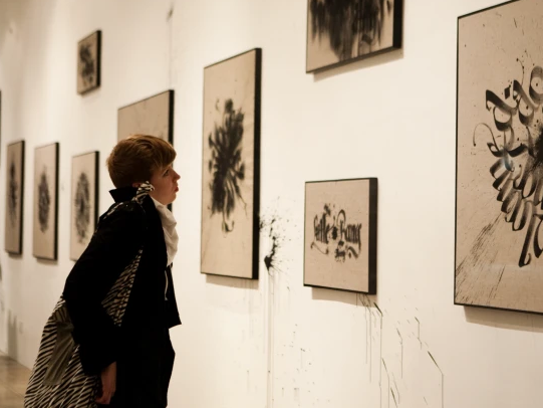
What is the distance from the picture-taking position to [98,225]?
305 cm

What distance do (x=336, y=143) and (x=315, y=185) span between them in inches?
9.3

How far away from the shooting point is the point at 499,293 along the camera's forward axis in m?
3.02

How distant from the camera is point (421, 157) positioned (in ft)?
11.5

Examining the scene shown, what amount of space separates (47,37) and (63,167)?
5.39 feet

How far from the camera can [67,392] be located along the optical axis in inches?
116

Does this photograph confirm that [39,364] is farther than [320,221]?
No

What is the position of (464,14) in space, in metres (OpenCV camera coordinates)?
(0.72, -0.71, 3.29)

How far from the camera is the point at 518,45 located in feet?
9.79

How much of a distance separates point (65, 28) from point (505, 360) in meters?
6.68

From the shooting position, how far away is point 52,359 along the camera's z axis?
3019mm

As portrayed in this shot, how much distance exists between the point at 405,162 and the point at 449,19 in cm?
60

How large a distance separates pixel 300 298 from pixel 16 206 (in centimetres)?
672

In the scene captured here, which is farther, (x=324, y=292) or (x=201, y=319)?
(x=201, y=319)

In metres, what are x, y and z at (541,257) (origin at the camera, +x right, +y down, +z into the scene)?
(0.88, 0.17, 2.85)

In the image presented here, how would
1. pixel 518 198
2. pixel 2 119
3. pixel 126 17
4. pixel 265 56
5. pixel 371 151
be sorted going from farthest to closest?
1. pixel 2 119
2. pixel 126 17
3. pixel 265 56
4. pixel 371 151
5. pixel 518 198

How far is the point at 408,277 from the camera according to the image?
359 centimetres

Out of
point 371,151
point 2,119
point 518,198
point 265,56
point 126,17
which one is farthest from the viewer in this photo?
point 2,119

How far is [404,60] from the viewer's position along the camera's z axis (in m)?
3.64

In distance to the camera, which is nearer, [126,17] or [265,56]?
[265,56]

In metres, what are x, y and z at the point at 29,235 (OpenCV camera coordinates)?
(-2.66, 0.35, 9.76)

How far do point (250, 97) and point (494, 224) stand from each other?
213 cm

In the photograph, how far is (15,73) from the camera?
10.6 m
